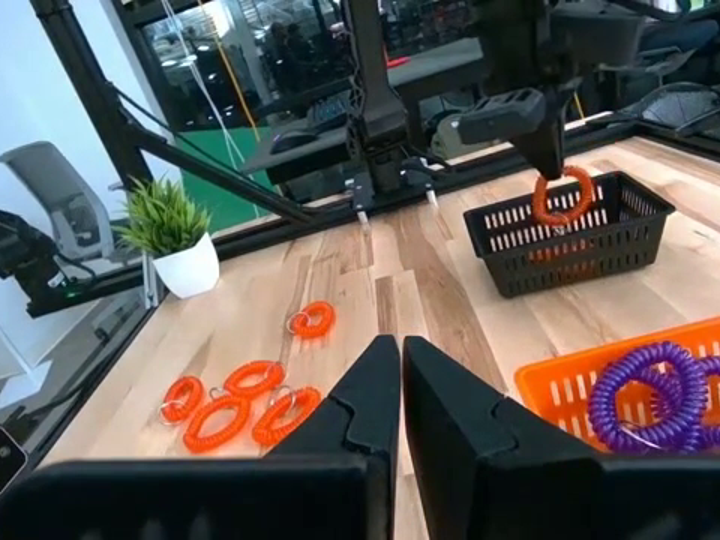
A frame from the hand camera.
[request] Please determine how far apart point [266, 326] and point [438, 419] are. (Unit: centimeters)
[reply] 47.4 centimeters
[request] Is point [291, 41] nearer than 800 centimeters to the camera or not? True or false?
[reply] true
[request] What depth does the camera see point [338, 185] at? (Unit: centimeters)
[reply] 103.5 centimeters
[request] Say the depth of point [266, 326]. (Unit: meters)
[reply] 0.533 meters
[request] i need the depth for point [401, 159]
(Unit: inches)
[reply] 29.0 inches
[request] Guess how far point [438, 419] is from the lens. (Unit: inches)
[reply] 2.9 inches
